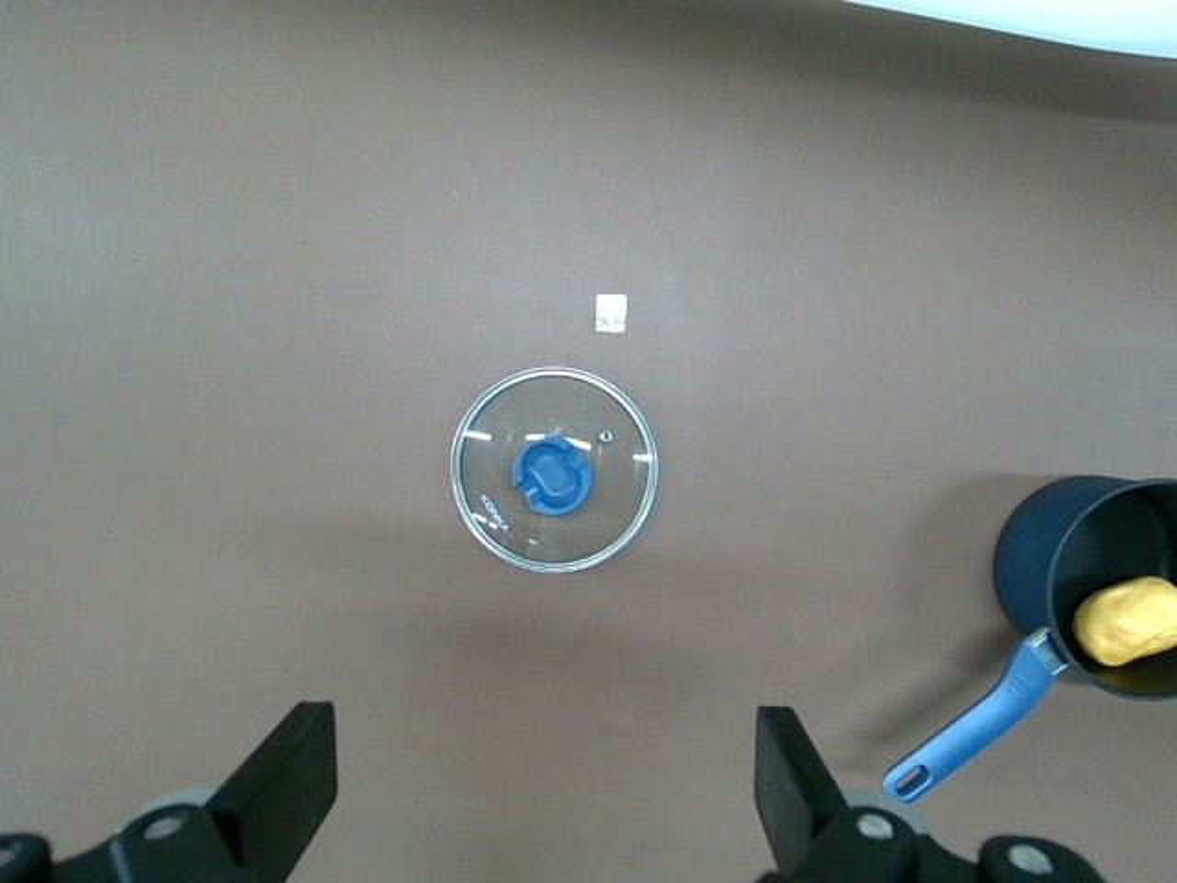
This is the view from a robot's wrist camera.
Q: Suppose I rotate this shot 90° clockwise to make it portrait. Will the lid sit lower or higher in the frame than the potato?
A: higher
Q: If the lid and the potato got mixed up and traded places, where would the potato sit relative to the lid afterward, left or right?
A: left
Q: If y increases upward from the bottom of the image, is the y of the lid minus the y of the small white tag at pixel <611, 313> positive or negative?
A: negative
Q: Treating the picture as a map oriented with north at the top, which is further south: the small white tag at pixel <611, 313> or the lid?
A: the lid
